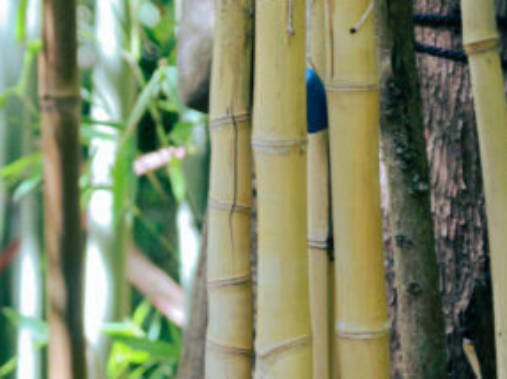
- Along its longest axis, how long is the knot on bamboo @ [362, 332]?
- close to 35 mm
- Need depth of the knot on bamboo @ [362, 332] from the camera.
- It's roughly 1008 mm from the lens.
